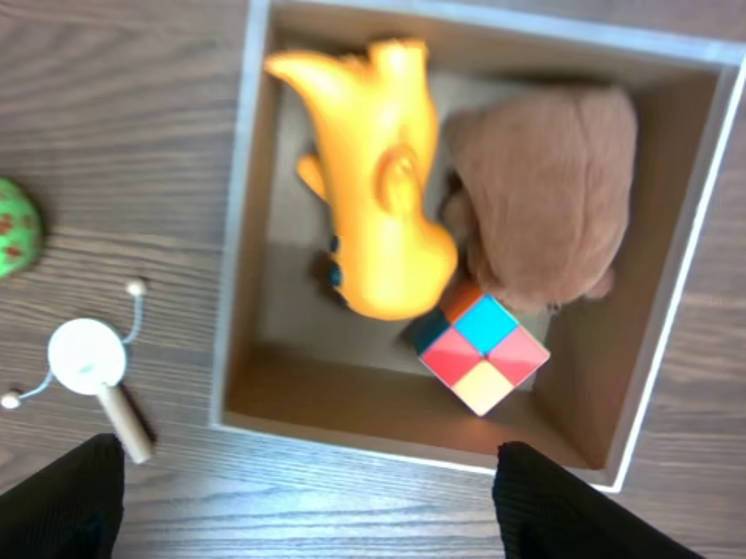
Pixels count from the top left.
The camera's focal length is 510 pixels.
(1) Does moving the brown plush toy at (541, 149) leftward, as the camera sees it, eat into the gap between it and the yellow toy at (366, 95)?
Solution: yes
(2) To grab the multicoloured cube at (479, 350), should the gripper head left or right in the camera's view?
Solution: right
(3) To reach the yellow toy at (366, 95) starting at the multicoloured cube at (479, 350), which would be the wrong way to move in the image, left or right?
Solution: right
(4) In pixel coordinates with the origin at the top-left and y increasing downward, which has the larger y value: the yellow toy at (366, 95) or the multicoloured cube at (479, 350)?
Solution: the multicoloured cube
